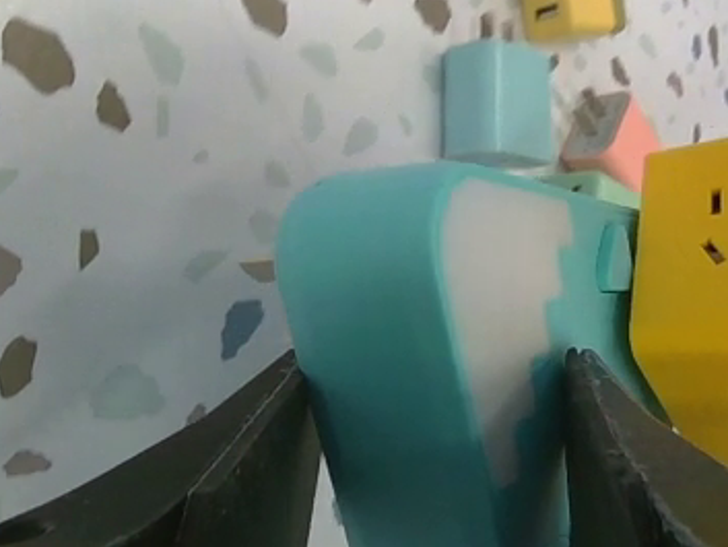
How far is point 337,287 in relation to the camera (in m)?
0.12

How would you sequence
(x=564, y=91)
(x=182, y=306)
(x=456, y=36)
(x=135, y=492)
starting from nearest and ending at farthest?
(x=135, y=492) < (x=182, y=306) < (x=456, y=36) < (x=564, y=91)

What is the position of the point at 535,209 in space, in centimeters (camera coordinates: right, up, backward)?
(3.0, 1.1, -13.9)

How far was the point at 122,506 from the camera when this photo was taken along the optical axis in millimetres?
84

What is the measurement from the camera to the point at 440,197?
0.12m

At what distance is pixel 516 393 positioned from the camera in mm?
129

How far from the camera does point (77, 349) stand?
21.1 cm

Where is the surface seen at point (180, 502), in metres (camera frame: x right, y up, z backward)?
(-0.018, -0.023, -0.084)

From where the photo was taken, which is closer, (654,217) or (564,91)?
(654,217)

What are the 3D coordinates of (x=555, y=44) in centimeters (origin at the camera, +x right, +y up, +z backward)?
(8.7, 10.4, -35.2)

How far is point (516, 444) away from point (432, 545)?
20 millimetres

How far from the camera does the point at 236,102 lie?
24.1 cm

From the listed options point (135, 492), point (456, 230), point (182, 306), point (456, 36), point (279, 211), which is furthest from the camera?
point (456, 36)

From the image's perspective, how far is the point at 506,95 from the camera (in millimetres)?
286

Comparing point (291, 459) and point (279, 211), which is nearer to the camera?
point (291, 459)

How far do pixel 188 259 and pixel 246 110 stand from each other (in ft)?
0.16

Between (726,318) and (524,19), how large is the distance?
221mm

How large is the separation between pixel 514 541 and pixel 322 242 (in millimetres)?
57

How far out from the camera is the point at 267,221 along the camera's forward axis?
248 mm

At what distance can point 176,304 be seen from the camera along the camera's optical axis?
22.9cm

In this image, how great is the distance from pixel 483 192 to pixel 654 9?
0.35 meters

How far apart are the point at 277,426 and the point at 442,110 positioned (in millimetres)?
209

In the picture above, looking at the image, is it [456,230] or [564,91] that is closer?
[456,230]
